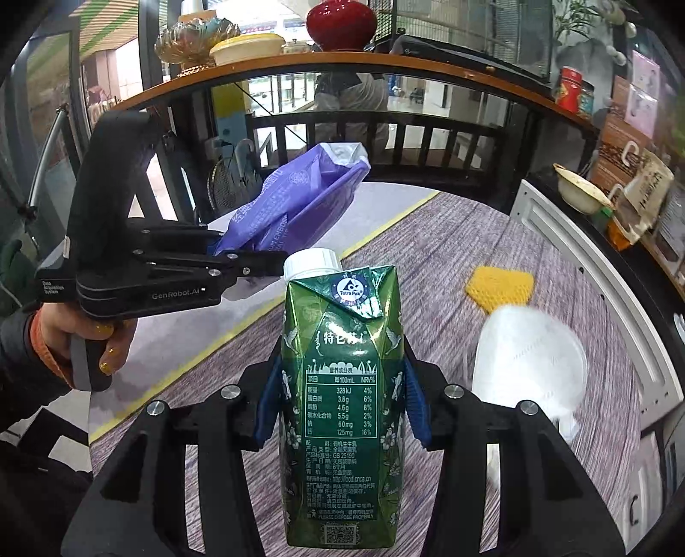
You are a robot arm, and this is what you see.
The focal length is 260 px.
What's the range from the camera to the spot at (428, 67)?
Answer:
0.440 meters.
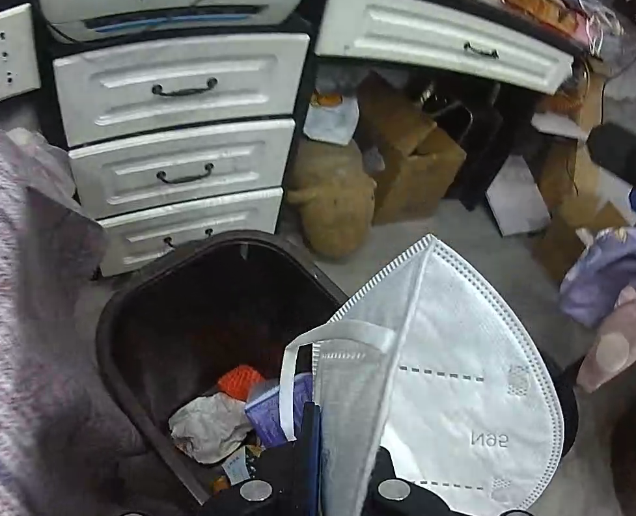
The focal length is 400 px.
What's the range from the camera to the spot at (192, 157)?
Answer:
0.716 meters.
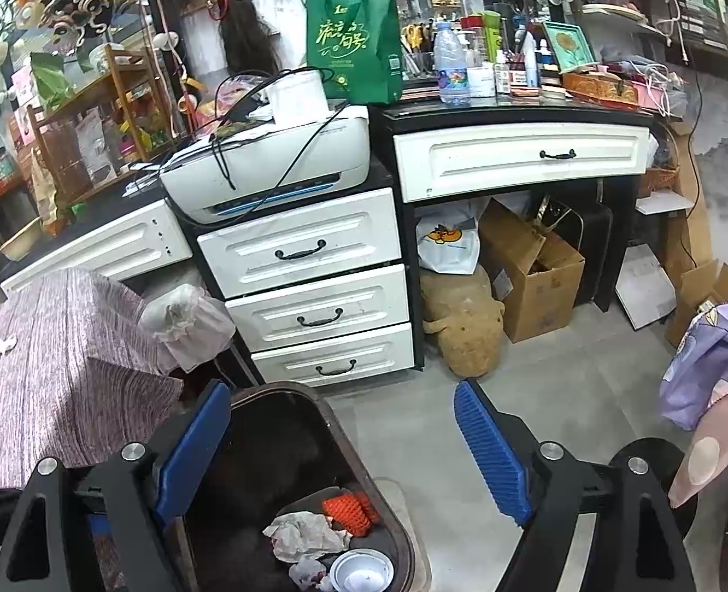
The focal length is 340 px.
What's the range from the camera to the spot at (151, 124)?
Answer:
0.742 meters.
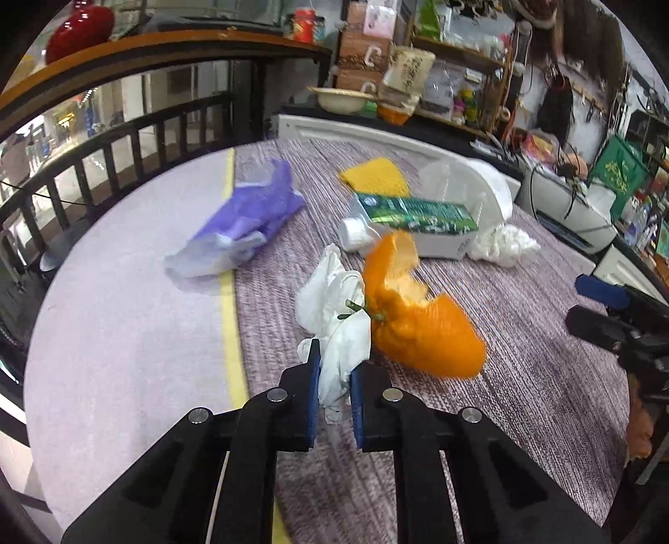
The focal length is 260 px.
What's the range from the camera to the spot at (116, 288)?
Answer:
0.175 meters.
